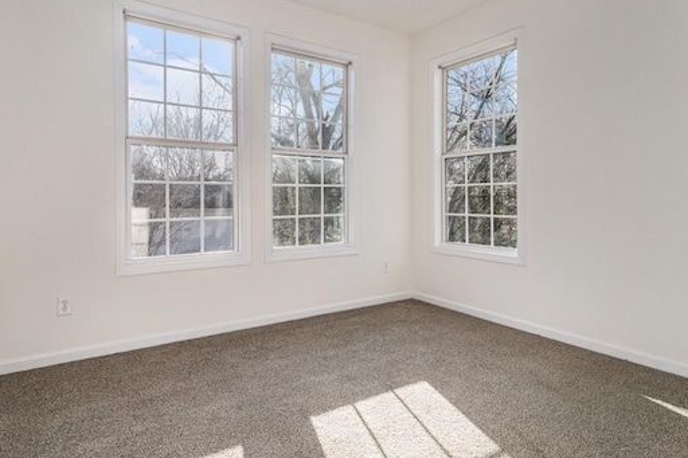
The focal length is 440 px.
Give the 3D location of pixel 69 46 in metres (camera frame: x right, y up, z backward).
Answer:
(-1.84, 1.22, -2.90)

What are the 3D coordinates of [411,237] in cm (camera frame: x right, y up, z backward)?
(73, -9, -487)

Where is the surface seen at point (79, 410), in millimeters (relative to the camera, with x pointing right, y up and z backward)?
(-1377, -945, -2255)

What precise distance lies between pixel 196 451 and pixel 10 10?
286 cm

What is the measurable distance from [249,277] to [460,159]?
2.34 metres

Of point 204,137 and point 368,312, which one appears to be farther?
point 368,312

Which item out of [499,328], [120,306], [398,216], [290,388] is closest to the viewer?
[290,388]

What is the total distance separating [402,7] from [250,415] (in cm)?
366

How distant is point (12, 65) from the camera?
271 cm

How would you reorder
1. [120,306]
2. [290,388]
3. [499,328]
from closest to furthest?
[290,388] < [120,306] < [499,328]

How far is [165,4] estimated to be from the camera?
3275 mm

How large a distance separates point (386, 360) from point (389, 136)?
247cm

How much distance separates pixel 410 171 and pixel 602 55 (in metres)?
2.05

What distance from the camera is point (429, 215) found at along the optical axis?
4632 mm

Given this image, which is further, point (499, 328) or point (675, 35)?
point (499, 328)

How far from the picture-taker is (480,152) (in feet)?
13.7

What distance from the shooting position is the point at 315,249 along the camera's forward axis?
4.18 m

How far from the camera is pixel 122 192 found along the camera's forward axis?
10.2 ft

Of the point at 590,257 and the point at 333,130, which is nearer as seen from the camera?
the point at 590,257

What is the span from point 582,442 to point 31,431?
2.53 metres

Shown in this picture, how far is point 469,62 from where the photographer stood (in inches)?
169

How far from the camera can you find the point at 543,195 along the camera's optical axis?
362 centimetres

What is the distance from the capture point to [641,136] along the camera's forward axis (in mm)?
3029
